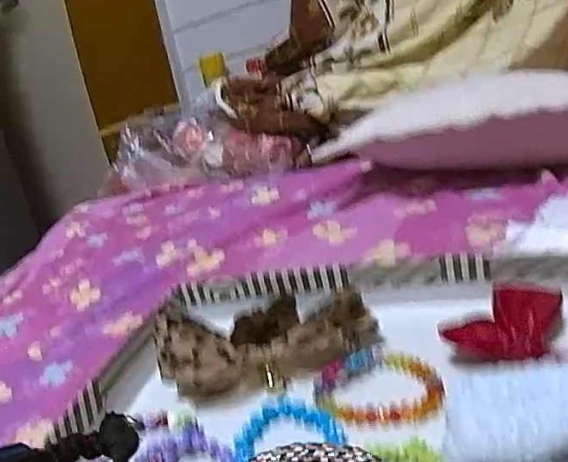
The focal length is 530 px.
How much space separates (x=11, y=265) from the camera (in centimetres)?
141.9

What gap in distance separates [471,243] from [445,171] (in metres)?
0.220

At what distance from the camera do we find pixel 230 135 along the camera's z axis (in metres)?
1.051

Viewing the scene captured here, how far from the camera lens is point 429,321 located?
0.335 metres

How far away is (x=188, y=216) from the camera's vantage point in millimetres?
777

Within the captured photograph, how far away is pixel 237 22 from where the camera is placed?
1282 millimetres

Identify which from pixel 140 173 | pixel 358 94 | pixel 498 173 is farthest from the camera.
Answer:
pixel 140 173

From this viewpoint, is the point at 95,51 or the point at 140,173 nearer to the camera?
the point at 140,173

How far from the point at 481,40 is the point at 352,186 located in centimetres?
46.1

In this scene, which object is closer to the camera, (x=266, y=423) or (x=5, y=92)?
(x=266, y=423)

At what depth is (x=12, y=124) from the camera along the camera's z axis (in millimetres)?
1728

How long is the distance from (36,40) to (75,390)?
1581 millimetres

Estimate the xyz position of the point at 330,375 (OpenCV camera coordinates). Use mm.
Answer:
(26, 84, 297)

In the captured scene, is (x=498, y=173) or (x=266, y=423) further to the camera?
(x=498, y=173)

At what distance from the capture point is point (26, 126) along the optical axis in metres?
1.710

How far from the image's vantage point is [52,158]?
171.8cm

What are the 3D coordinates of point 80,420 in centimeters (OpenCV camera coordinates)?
(-13.3, 11.0, 29.9)

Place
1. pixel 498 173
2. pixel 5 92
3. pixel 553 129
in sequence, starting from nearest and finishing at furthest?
pixel 553 129 < pixel 498 173 < pixel 5 92

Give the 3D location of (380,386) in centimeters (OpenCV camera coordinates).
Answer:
(5.5, 8.9, 28.8)

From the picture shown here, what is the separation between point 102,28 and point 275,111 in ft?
2.537

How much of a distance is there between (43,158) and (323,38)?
1.143m

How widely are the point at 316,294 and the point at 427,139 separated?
25.2 cm

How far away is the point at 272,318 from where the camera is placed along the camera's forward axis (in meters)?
0.353
